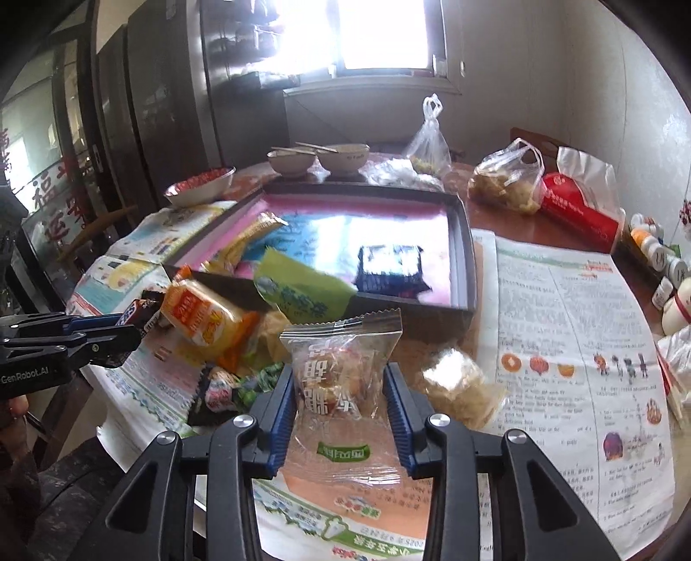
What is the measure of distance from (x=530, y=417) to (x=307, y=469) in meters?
0.152

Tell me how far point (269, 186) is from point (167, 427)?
0.369 metres

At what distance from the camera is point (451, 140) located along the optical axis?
3.442ft

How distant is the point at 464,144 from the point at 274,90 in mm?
935

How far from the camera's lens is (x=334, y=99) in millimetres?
1075

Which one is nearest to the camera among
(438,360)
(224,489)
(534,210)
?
(224,489)

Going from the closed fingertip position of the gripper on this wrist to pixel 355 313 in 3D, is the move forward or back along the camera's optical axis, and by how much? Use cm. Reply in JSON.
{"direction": "forward", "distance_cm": 5.8}

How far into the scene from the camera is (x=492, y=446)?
0.064 meters

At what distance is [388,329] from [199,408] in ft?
0.416

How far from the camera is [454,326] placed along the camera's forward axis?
0.573ft

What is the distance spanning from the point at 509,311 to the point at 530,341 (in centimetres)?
3.7

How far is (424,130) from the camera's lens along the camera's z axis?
1.447 ft

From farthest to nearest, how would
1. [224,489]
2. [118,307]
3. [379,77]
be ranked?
[379,77]
[118,307]
[224,489]

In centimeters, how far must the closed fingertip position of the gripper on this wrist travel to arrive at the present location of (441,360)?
6.4

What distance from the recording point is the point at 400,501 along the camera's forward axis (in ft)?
0.375

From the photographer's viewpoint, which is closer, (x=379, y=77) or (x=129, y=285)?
(x=129, y=285)

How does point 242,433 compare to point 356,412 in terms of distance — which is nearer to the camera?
point 242,433

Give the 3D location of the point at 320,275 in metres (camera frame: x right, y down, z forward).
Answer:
(-0.016, -0.019, 0.190)

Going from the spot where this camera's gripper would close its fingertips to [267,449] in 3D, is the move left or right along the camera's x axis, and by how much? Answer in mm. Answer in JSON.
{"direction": "left", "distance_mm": 23}

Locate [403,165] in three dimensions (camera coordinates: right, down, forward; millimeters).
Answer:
(99, -224, 387)

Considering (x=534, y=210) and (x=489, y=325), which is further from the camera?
(x=534, y=210)

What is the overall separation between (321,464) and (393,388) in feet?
0.144

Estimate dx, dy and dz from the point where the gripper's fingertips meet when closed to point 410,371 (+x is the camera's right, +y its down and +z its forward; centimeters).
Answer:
(4.6, 1.2, 4.8)

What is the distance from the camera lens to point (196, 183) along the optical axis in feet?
1.738

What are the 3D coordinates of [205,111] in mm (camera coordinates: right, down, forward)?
(-512, -710, 700)

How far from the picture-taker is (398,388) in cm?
9.4

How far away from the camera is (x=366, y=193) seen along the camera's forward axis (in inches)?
14.09
